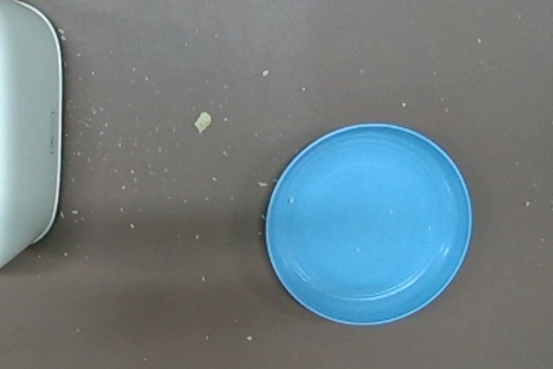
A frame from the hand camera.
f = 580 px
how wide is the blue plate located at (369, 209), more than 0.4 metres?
no
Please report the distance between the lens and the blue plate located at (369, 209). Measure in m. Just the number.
0.567
